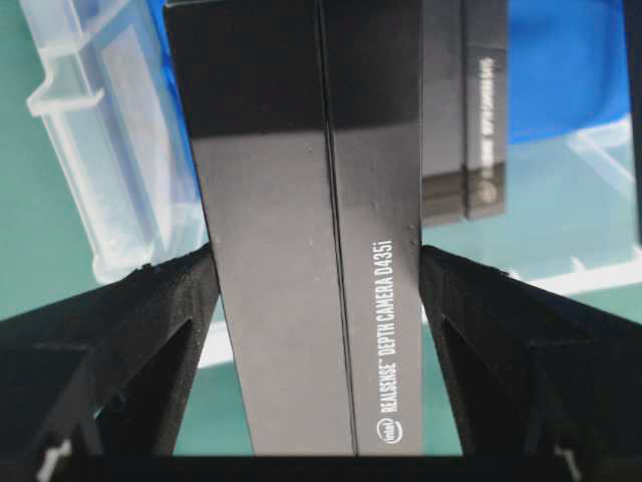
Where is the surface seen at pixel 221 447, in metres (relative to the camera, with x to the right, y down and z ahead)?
(-0.076, 0.179, 0.541)

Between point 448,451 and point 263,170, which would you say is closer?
point 263,170

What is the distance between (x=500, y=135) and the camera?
0.317m

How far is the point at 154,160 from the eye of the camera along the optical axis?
0.311 m

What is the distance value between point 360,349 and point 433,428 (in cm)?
41.7

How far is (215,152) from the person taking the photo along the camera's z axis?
5.60 inches

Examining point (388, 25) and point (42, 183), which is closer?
point (388, 25)

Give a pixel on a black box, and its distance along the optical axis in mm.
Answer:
(301,251), 155 mm

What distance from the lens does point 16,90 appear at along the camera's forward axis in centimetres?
38.1

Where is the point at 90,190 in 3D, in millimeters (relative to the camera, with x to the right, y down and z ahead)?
(-89, -19, 257)

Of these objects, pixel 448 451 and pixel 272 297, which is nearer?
pixel 272 297

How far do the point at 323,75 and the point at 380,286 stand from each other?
2.16 inches

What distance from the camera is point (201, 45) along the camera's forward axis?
5.15 inches

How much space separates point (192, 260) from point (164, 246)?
15.1 cm

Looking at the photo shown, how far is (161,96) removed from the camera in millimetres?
338

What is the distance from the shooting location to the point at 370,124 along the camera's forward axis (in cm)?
14.1

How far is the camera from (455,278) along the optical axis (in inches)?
5.10
